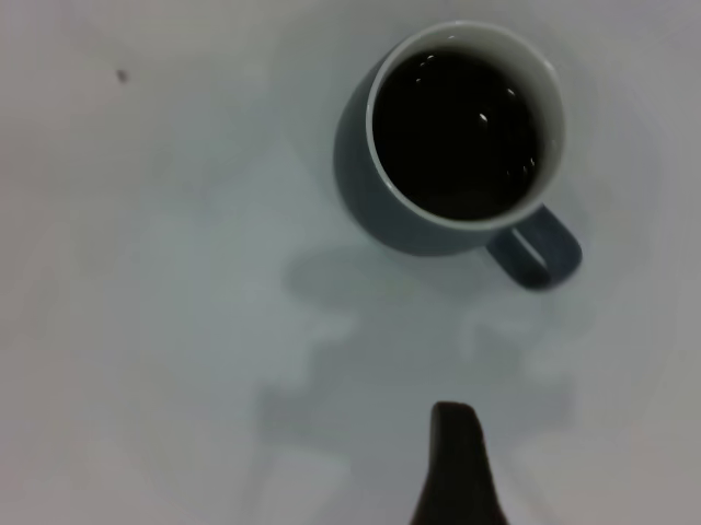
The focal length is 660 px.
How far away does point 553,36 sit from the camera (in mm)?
364

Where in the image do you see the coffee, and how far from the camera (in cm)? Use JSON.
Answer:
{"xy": [456, 130], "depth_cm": 33.3}

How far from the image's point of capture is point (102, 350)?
1.070ft

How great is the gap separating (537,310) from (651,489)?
0.368 ft

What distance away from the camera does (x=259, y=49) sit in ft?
1.137

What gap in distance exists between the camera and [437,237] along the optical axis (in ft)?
0.943

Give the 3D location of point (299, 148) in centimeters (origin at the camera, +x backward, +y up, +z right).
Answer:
(-34.5, 6.2, -2.3)

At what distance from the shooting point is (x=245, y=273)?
1.105ft

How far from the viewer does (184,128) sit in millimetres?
339

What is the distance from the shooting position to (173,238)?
1.096ft

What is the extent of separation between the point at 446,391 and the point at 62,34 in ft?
0.871

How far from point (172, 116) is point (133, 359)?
12.3cm

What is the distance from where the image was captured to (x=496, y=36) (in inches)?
11.44

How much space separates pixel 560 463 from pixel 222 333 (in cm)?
18.7

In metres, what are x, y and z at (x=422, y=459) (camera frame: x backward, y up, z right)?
(-0.341, -0.098, 0.040)
